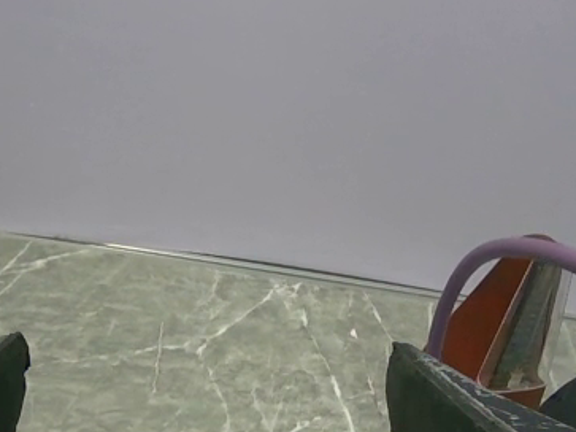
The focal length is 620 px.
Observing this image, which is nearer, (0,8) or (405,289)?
(0,8)

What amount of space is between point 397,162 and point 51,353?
17.66 inches

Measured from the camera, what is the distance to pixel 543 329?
58.5 cm

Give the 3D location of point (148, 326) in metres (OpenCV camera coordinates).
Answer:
(-0.147, 0.116, 0.639)

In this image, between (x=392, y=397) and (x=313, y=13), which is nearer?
(x=392, y=397)

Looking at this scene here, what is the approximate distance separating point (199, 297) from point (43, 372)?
208mm

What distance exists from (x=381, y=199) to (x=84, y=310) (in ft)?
1.244

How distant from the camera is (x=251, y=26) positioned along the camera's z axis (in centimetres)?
66.9

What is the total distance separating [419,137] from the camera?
751 mm

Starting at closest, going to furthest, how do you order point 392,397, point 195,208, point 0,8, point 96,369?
point 392,397
point 96,369
point 0,8
point 195,208

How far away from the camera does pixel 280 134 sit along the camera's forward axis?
2.391ft

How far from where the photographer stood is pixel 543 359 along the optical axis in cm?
60.4

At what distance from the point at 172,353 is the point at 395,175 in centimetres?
34.6

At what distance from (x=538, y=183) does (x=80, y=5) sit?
1.866 ft

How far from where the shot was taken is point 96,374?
0.559 m

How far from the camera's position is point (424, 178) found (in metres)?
0.777

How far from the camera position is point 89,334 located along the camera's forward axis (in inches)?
23.74

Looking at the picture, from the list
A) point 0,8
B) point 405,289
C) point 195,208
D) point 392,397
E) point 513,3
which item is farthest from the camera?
point 405,289

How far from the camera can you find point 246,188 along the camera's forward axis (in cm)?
75.7

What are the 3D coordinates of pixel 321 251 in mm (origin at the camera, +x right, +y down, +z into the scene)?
(42, 47, 811)

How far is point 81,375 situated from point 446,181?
1.589 feet

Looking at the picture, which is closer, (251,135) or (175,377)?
(175,377)

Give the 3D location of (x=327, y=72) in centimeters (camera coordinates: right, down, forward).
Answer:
(4.1, -15.5, 70.1)
